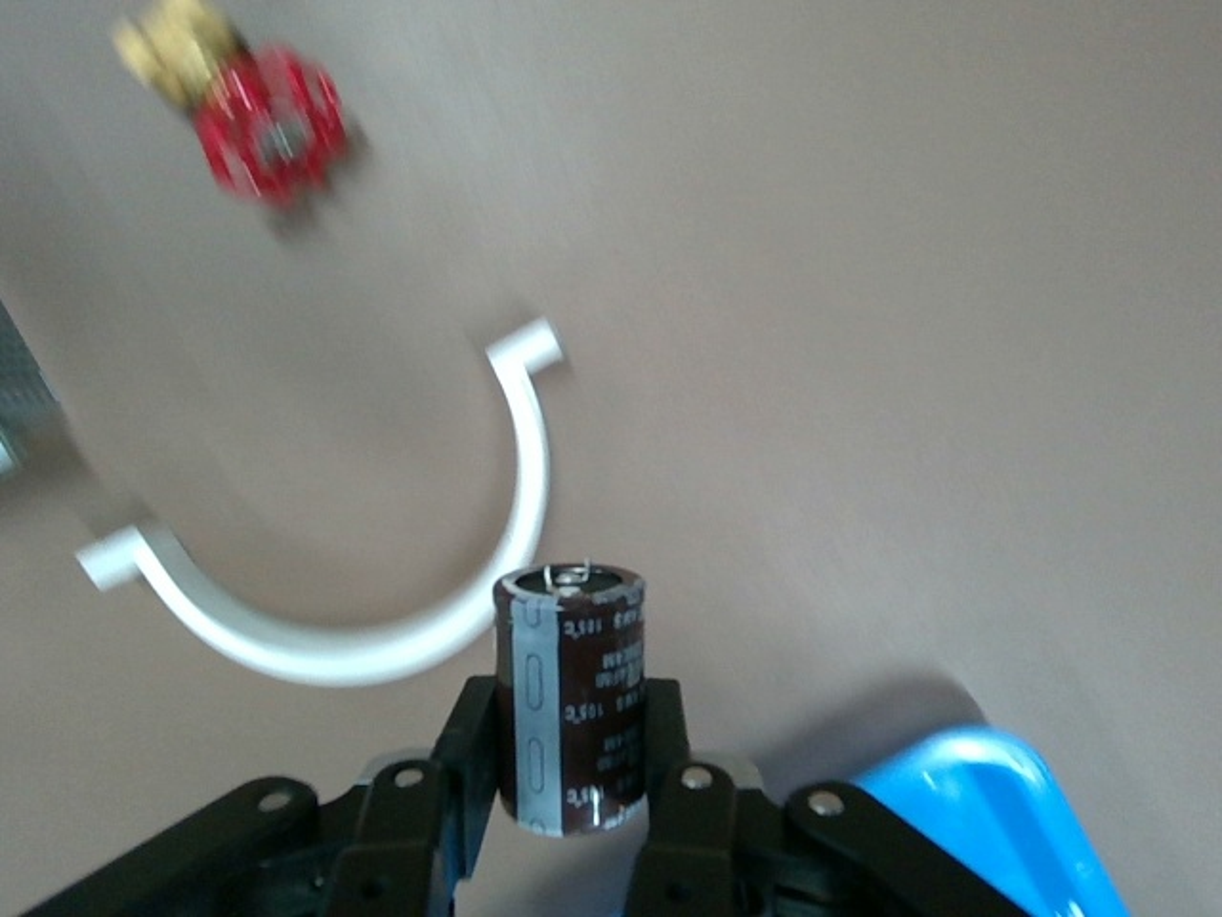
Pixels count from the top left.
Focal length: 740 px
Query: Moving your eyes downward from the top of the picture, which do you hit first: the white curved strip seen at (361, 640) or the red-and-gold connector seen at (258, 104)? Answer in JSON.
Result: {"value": "the red-and-gold connector"}
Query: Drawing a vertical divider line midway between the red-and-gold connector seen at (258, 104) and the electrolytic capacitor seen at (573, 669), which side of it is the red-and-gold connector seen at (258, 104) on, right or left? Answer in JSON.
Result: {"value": "left"}
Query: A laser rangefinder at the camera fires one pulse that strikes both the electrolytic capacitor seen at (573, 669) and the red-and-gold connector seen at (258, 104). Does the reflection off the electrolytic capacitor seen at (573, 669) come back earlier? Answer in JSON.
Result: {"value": "yes"}
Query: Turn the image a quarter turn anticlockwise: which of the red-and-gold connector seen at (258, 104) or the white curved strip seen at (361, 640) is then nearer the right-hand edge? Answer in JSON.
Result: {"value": "the white curved strip"}
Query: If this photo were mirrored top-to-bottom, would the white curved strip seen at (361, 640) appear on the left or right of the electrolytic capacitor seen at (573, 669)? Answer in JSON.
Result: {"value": "left"}
